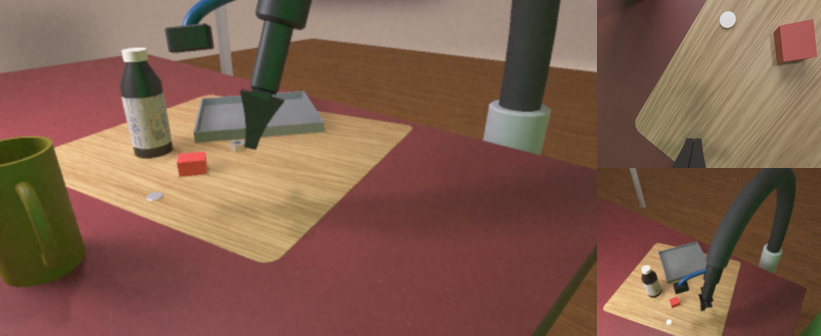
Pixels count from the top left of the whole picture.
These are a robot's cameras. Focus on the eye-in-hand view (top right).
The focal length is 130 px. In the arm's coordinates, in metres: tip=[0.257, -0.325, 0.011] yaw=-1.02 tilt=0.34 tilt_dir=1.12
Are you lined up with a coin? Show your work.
Coin: at (727, 19)
Going straight down, the gripper lands at: (709, 117)
Offset right in the image ≈ 0.020 m
Offset up in the image ≈ 0.115 m
Image right, in the arm's axes = (cos(yaw), sin(yaw)) = (cos(-1.02), sin(-1.02)) = (0.523, -0.852)
Image up, in the arm's axes = (-sin(yaw), cos(yaw)) = (0.852, 0.523)
Move = offset right × image right + offset up × image up = 0.020 × (0.523, -0.852) + 0.115 × (0.852, 0.523) = (0.108, 0.043) m
New position = tip + move = (0.257, -0.325) + (0.108, 0.043) = (0.365, -0.282) m
Length of the move = √(0.108² + 0.043²) = 0.116 m
Lined up (within 0.02 m)? 0.116 ≥ 0.02, so no
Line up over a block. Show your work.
Block: at (795, 41)
Going straight down, the gripper lands at: (709, 117)
Offset right in the image ≈ 0.083 m
Offset up in the image ≈ 0.084 m
Image right, in the arm's axes = (cos(yaw), sin(yaw)) = (cos(-1.02), sin(-1.02)) = (0.523, -0.852)
Image up, in the arm's axes = (-sin(yaw), cos(yaw)) = (0.852, 0.523)
Move = offset right × image right + offset up × image up = 0.083 × (0.523, -0.852) + 0.084 × (0.852, 0.523) = (0.115, -0.027) m
New position = tip + move = (0.257, -0.325) + (0.115, -0.027) = (0.372, -0.352) m
Length of the move = √(0.115² + (-0.027)²) = 0.118 m
Lined up to begin with (within 0.02 m)? 0.118 ≥ 0.02, so no
